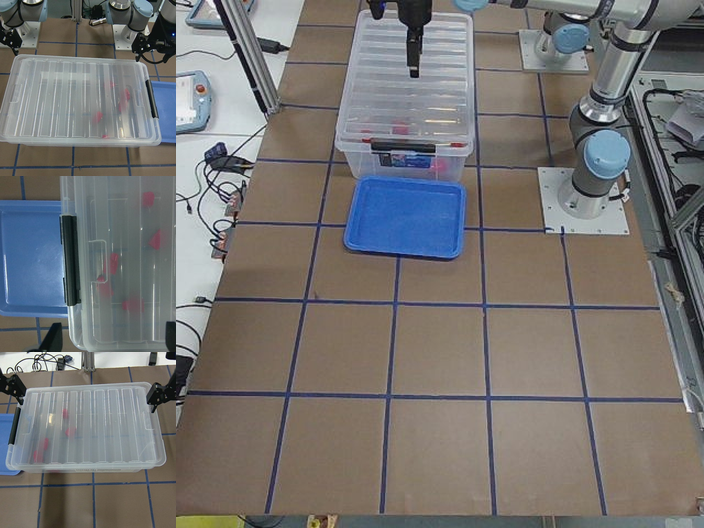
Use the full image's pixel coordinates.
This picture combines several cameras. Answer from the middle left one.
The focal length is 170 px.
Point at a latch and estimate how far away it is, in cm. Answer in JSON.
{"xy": [71, 260], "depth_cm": 32.4}
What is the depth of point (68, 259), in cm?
32.3
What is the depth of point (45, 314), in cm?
50.6
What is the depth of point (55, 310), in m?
0.514
